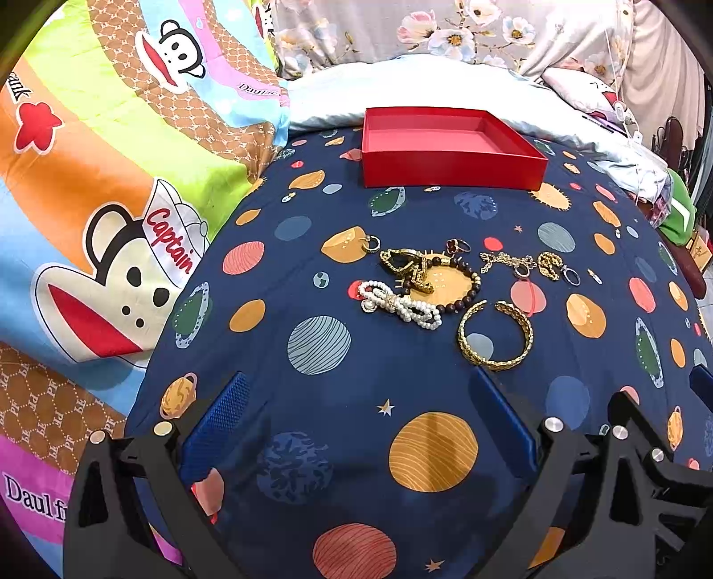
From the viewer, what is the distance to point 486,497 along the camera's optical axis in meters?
0.115

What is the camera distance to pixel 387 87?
61.3cm

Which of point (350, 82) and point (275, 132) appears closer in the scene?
point (275, 132)

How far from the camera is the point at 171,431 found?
61 mm

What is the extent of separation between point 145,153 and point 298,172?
0.228 meters

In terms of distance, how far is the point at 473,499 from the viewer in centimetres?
11.6

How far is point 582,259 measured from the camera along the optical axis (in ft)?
0.719

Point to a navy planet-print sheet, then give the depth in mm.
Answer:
(338,401), 168 mm

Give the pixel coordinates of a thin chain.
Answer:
(506,260)

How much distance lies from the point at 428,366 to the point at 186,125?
458 millimetres

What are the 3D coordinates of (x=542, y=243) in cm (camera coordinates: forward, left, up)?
(24.0, -19.7, 4.9)

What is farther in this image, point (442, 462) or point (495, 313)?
point (495, 313)

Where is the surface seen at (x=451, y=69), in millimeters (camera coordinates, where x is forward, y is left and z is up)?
(832, -400, 934)

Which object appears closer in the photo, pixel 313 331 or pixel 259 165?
pixel 313 331

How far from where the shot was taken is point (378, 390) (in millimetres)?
170

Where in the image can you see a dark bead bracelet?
[463, 285]

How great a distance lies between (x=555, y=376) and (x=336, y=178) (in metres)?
0.338

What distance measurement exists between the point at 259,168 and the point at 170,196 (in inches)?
8.24

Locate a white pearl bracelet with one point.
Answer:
(401, 305)

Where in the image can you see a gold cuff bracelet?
(495, 335)

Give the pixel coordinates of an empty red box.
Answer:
[450,150]

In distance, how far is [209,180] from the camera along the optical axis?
294 millimetres

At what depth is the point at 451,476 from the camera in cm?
12.8
